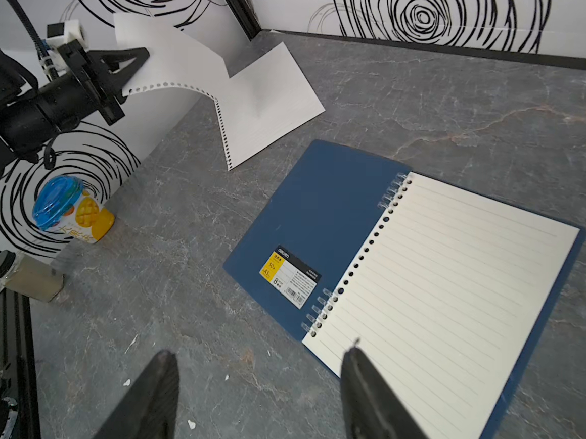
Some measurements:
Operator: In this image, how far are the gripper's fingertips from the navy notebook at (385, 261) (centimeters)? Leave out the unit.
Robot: 27.5
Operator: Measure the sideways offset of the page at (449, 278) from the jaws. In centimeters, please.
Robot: right 16.7
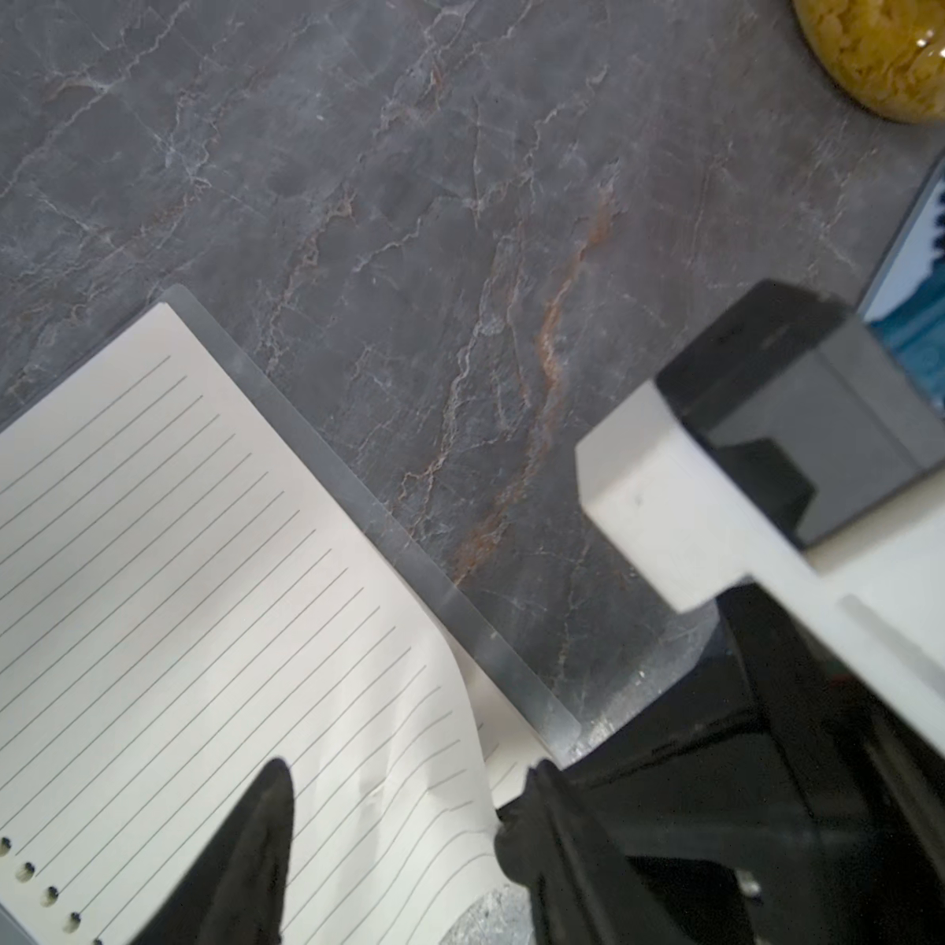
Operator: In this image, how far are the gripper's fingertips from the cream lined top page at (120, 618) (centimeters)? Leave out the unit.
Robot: 11.8
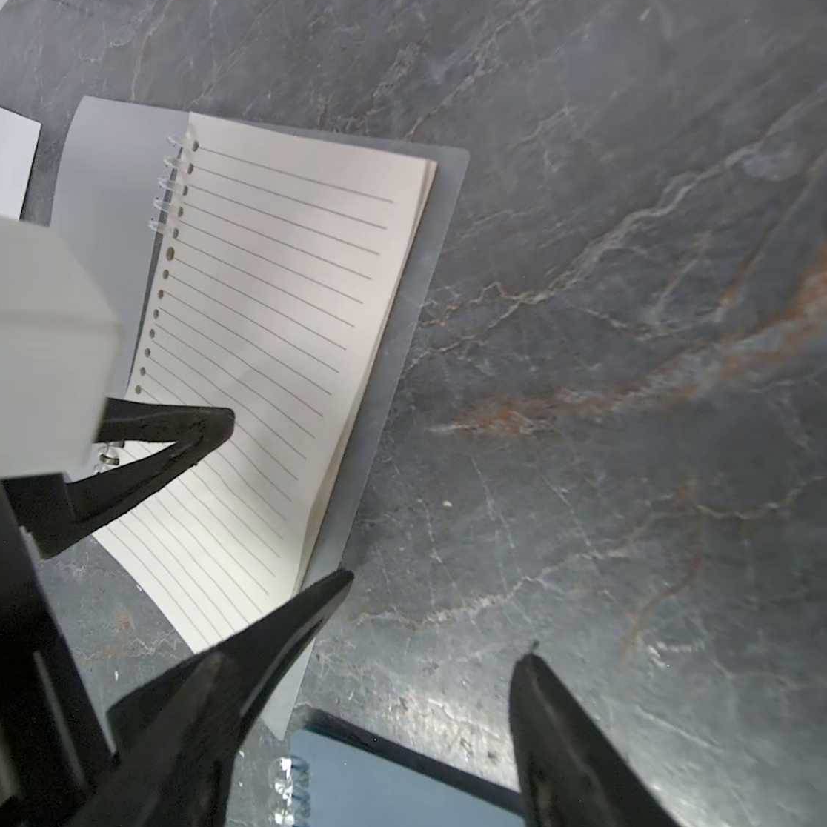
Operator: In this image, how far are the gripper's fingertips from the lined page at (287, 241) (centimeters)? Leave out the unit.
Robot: 15.4
